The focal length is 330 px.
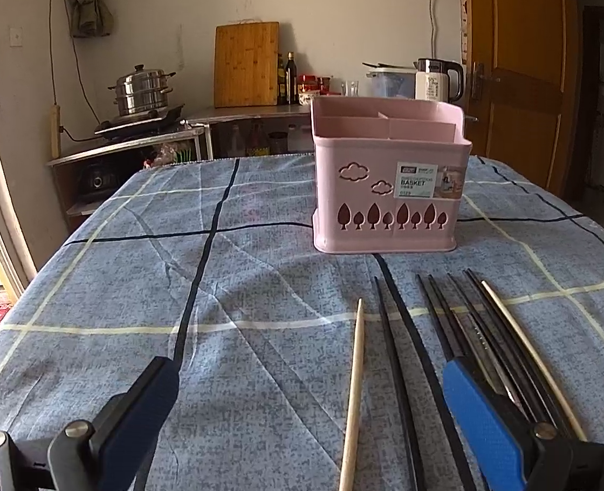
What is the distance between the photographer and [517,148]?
1388 millimetres

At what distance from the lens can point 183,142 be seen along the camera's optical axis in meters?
1.237

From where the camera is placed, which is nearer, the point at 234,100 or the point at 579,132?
the point at 234,100

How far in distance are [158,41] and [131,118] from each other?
0.552 metres

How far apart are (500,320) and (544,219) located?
0.261 m

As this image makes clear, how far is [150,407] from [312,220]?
1.029 feet

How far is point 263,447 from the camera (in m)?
0.146

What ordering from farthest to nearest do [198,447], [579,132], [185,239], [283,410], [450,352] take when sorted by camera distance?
[579,132]
[185,239]
[450,352]
[283,410]
[198,447]

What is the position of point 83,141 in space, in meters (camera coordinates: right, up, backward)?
(-1.044, 0.511, -1.283)

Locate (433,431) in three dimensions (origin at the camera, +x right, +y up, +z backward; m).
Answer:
(0.070, -0.099, -0.147)

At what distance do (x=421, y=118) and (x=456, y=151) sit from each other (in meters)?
0.089

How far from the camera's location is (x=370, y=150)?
0.883 feet

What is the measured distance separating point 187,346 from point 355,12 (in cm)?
172.2

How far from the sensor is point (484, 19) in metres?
1.071

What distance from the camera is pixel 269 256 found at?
0.305 metres

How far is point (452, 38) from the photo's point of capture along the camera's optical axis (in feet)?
4.671

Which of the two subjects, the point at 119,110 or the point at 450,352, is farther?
the point at 119,110

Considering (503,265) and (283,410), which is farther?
(503,265)

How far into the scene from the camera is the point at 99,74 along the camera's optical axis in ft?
4.409

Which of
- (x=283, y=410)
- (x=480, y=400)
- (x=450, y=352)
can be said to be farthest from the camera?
(x=450, y=352)

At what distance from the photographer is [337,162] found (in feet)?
0.906

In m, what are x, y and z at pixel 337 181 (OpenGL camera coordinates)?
(0.031, 0.056, -0.286)

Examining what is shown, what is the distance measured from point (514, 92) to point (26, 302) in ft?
5.973
